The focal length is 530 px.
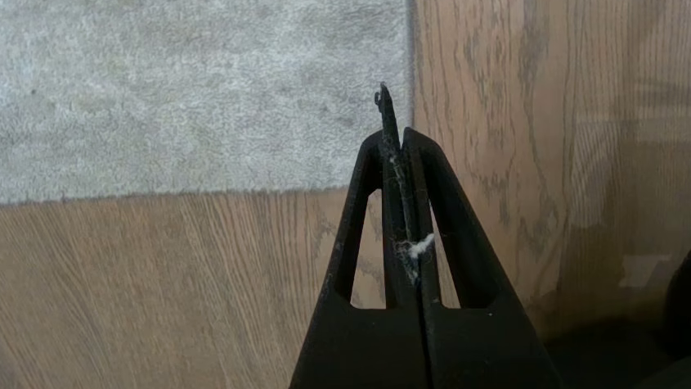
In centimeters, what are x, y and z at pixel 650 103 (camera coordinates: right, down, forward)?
(26.9, -8.0, 45.4)

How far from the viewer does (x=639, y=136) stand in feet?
1.537

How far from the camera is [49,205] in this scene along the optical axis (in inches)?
20.97

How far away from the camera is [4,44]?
452 mm

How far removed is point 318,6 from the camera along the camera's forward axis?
1.368 feet

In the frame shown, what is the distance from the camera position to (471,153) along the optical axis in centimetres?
48.4

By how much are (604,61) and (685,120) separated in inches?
3.83

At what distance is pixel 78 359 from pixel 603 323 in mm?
596

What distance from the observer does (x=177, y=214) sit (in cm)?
52.7

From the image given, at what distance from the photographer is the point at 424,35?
438mm

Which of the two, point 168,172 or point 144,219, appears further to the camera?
point 144,219

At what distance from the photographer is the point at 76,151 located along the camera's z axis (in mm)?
493

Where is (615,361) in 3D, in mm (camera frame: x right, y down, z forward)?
(243, 151, 474)

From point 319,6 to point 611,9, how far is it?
23.9 cm

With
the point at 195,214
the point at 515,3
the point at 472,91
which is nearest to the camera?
the point at 515,3

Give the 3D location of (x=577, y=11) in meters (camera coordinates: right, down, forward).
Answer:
(0.191, -0.150, 0.423)

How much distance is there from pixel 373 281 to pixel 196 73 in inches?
10.63

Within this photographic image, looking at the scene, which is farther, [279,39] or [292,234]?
[292,234]

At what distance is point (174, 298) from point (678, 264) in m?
0.527

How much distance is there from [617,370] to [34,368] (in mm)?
636

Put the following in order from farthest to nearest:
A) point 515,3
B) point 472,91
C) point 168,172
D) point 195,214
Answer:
point 195,214, point 168,172, point 472,91, point 515,3

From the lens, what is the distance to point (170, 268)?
1.833 ft

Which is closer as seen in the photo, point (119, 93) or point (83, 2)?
point (83, 2)
